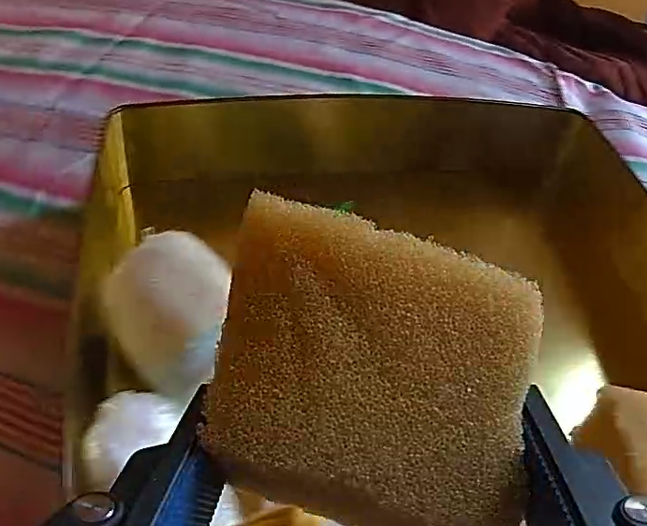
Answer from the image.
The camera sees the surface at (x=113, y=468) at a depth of 6.2 in.
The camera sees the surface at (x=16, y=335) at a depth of 9.1 in.
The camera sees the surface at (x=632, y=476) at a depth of 6.2 in.
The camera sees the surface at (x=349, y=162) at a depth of 12.6 in.
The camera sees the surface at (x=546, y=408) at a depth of 3.9 in.
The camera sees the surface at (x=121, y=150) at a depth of 10.8 in.
